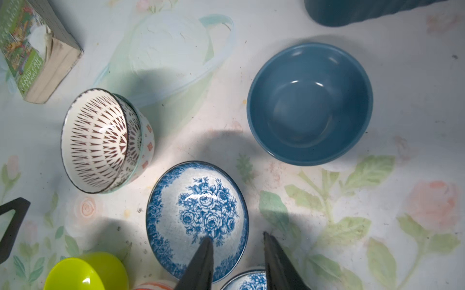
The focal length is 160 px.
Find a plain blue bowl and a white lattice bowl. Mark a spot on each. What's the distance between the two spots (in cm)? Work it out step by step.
Plain blue bowl: at (310, 100), depth ≈ 20.1 cm
White lattice bowl: at (107, 133), depth ≈ 23.4 cm
Offset across the image ≈ 27.8 cm
Depth offset = 23.4 − 20.1 = 3.3 cm
Distance = √(offset across the image² + depth offset²) = √(27.8² + 3.3²) = 28.0 cm
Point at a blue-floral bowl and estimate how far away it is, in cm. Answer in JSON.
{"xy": [196, 206], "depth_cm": 20.8}
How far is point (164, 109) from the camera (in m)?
0.258
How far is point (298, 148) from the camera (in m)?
0.194
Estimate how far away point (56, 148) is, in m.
0.309
